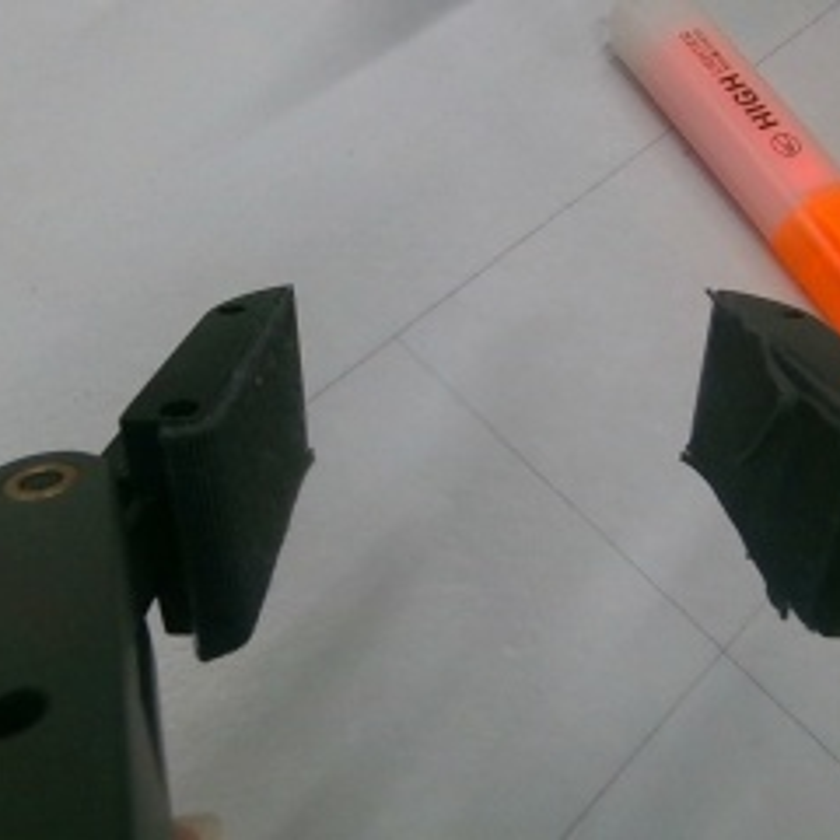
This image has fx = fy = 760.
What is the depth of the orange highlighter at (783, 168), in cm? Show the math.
Physical size ≈ 2.3 cm
Edges: (740, 204), (815, 142)
Apparent size = √((815 - 740)² + (204 - 142)²) = 97 px
Depth = focal length · physical size / apparent size = 760 · 2.3 / 97 = 18.0 cm
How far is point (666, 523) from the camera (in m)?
0.152
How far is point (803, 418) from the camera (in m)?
0.085
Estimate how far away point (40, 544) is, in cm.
6.9
